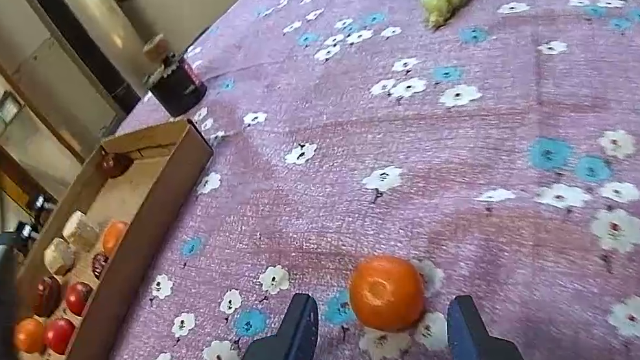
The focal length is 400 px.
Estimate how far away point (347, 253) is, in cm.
21.0
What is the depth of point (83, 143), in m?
1.735
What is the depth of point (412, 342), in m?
0.169
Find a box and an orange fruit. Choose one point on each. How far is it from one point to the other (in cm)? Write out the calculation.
Box: pixel (148, 196), depth ≈ 26.7 cm
Orange fruit: pixel (386, 287), depth ≈ 16.8 cm
Gap across the image ≈ 18.4 cm
Depth gap = 26.7 - 16.8 = 9.9 cm
Total distance = √(gap across the image² + depth gap²) = √(18.4² + 9.9²) = 20.9 cm
